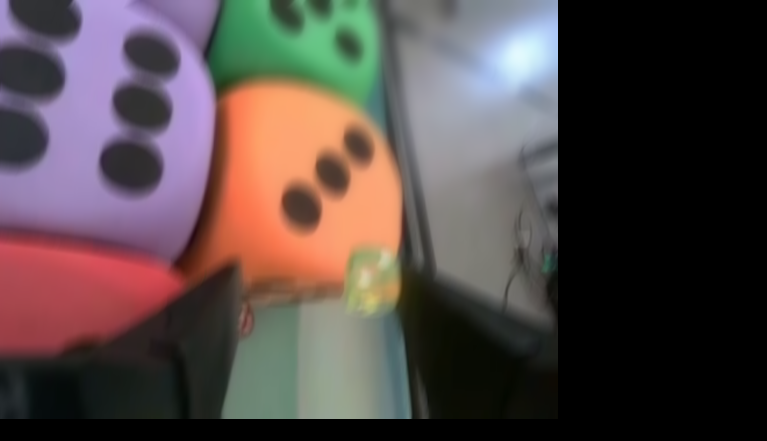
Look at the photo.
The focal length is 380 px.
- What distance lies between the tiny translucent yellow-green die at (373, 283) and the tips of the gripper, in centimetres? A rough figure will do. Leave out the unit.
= 2
